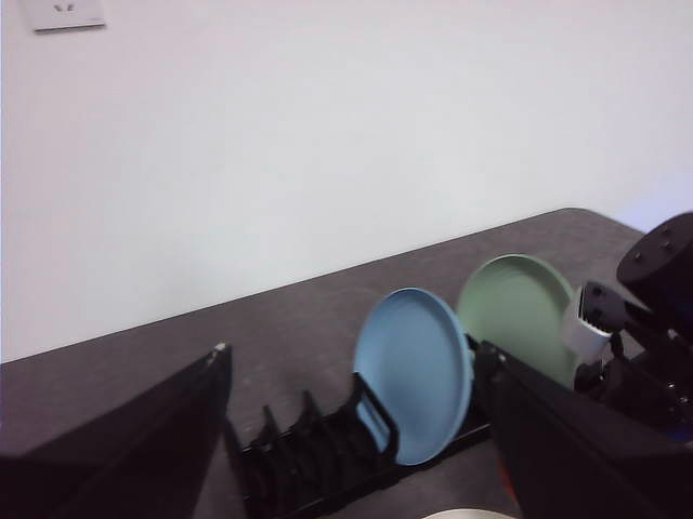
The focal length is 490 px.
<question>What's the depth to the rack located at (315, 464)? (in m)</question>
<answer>0.567 m.</answer>
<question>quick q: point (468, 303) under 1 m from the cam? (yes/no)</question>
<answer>Yes.</answer>
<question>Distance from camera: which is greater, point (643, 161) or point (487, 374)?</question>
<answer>Point (643, 161).</answer>
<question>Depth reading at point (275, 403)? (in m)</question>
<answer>0.683 m.</answer>
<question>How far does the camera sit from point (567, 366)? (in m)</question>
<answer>0.579 m.</answer>
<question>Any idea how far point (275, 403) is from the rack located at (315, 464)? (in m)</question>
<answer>0.138 m.</answer>
